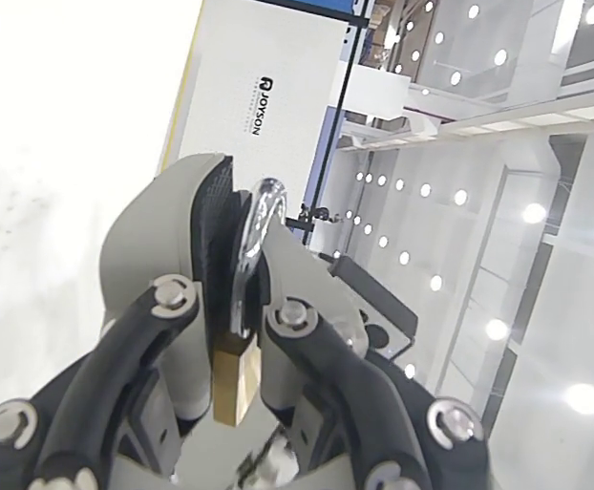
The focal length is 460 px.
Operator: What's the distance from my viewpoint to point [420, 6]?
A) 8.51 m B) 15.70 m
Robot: A
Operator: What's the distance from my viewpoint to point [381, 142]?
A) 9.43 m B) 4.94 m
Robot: A
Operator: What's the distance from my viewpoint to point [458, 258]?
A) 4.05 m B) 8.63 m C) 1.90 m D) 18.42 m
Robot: B
